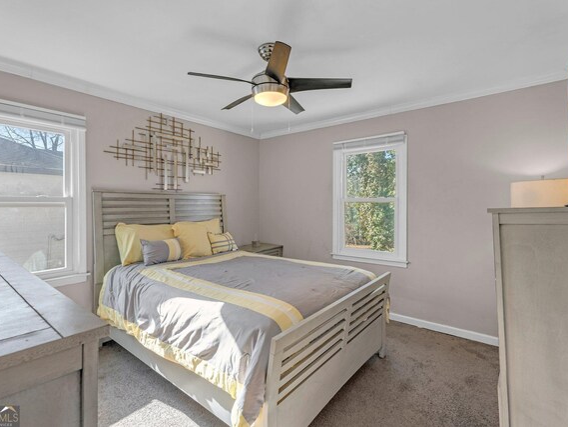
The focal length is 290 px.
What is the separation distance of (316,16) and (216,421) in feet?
8.65

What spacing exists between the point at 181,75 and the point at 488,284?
3.56 metres

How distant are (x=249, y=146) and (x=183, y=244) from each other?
7.00 feet

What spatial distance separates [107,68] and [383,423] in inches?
135

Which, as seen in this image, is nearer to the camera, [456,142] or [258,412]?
[258,412]

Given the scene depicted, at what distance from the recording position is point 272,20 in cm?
187

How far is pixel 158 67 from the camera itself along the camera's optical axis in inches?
98.2

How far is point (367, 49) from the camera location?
2.24 meters

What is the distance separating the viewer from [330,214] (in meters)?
4.06

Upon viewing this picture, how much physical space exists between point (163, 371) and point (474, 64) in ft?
11.3

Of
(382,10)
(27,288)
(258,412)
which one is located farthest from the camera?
(382,10)

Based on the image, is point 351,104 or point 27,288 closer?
point 27,288

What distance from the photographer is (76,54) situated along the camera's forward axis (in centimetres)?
225

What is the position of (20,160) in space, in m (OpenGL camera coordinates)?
(-2.36, 0.47, -2.57)

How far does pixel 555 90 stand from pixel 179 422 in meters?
3.99

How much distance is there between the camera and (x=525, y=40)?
2.16m

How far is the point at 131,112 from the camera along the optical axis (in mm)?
3210

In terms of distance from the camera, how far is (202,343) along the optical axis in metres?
1.74

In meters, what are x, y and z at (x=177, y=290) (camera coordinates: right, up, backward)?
(-0.79, -0.56, -2.14)

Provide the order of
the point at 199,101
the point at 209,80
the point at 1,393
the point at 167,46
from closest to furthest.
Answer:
the point at 1,393 < the point at 167,46 < the point at 209,80 < the point at 199,101

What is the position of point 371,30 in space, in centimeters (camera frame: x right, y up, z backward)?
(59, 123, -201)

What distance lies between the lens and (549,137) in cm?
271

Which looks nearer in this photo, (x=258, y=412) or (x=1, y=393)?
(x=1, y=393)
